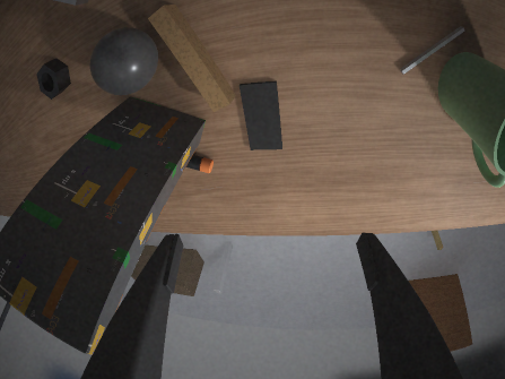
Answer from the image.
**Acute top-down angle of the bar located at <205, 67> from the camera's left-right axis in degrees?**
61°.

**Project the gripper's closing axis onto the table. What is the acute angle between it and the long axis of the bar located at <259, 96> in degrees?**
83°.

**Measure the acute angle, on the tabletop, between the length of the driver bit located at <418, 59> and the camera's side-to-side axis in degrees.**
49°.

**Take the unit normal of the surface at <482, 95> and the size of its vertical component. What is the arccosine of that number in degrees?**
90°.

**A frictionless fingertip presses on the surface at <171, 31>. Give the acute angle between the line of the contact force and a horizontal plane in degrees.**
90°.

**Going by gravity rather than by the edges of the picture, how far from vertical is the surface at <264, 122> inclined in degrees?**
90°.

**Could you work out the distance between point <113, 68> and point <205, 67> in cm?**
6.7 cm.

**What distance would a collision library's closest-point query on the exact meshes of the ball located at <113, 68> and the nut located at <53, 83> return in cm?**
7.7 cm.

